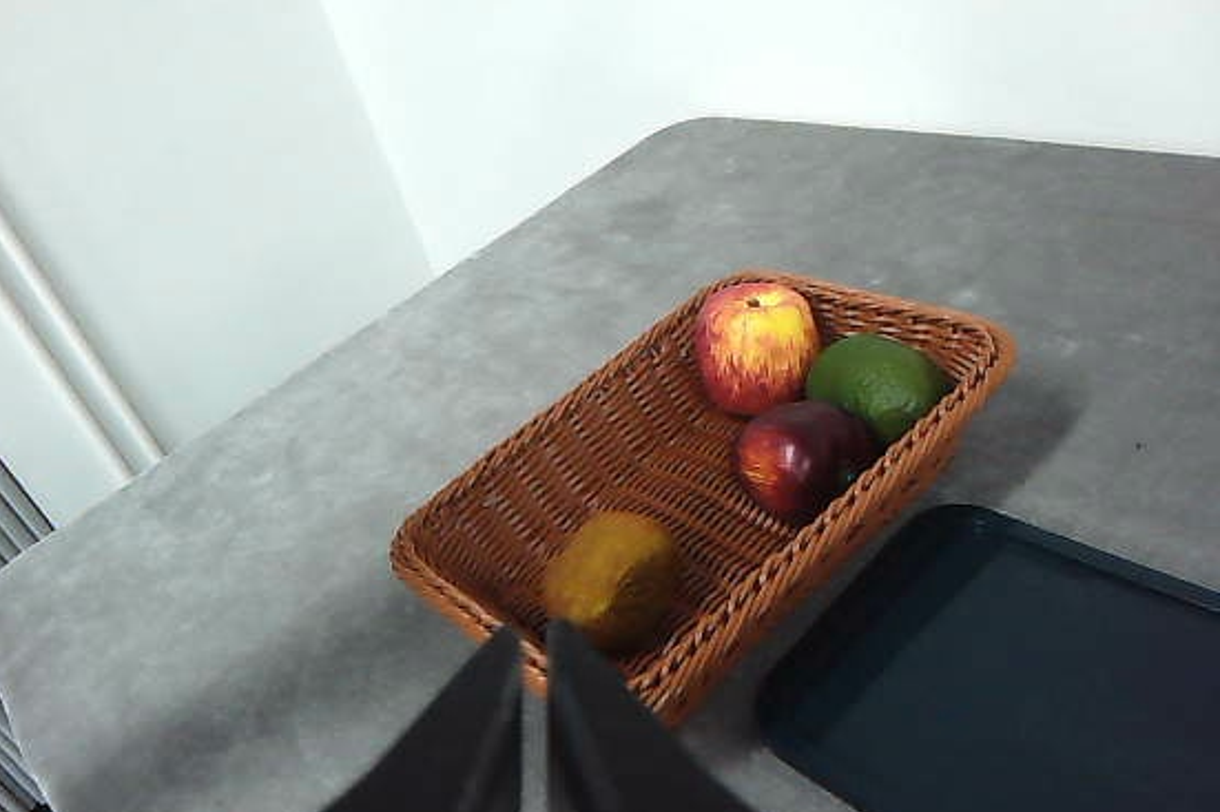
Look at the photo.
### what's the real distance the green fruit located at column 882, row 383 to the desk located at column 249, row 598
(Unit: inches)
15.3

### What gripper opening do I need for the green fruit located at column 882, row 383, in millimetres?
44

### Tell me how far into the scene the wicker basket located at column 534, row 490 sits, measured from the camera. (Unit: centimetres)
55.6

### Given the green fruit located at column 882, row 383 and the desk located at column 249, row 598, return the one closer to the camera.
green fruit

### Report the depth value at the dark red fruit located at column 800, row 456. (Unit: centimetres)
47.2

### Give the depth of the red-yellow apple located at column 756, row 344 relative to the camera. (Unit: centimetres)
54.1

